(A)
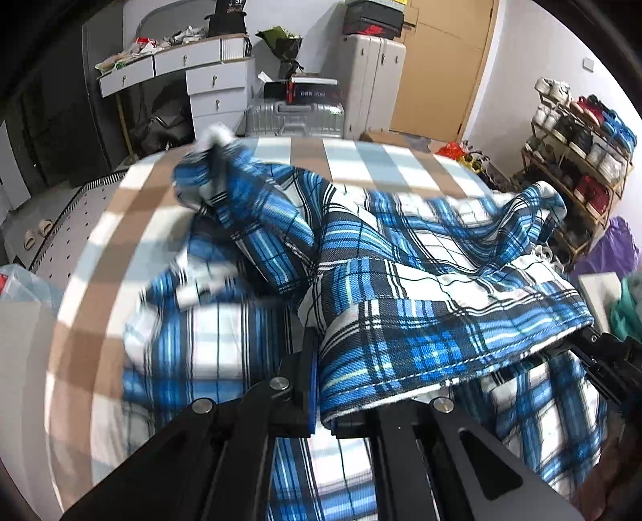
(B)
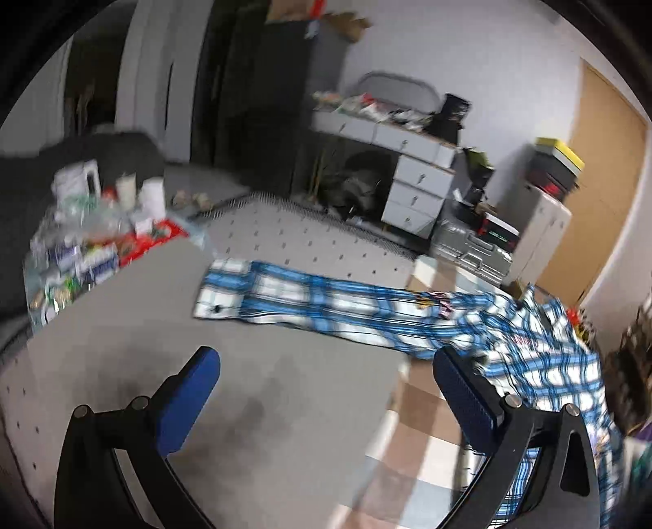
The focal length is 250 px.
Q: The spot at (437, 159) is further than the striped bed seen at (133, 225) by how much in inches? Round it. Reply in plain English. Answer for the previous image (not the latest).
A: About 8 inches further away.
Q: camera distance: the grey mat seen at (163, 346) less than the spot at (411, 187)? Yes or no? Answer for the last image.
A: yes
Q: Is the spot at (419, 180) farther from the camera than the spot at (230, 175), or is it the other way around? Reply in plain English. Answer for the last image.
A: The spot at (230, 175).
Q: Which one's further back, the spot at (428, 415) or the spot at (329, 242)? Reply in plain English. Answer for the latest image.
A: I think the spot at (329, 242).
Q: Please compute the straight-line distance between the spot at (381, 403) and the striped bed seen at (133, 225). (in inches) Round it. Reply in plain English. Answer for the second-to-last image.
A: ~13 inches
